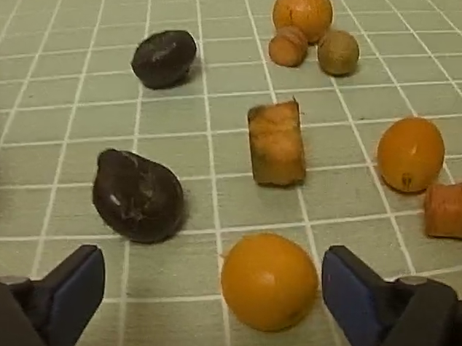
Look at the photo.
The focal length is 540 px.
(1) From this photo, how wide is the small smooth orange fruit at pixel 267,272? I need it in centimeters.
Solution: 3.4 cm or so.
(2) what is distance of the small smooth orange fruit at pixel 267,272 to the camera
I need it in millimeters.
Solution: Approximately 169 mm.
